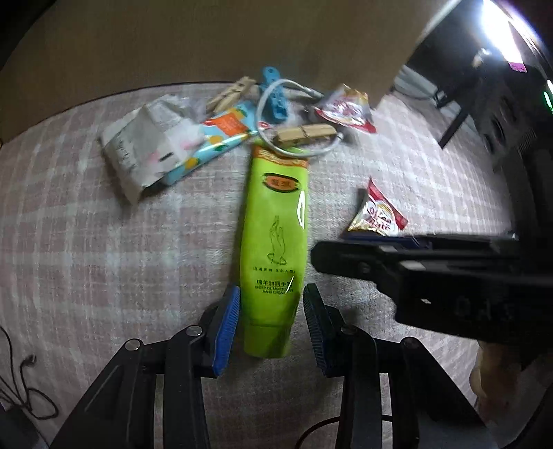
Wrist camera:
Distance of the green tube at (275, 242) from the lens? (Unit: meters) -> 0.117 meters
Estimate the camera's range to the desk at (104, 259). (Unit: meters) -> 0.101 meters
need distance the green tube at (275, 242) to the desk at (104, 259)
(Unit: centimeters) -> 11.1 centimeters
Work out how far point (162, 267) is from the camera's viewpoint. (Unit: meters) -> 0.110 meters
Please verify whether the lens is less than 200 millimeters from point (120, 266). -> yes
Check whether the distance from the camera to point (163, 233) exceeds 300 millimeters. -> no
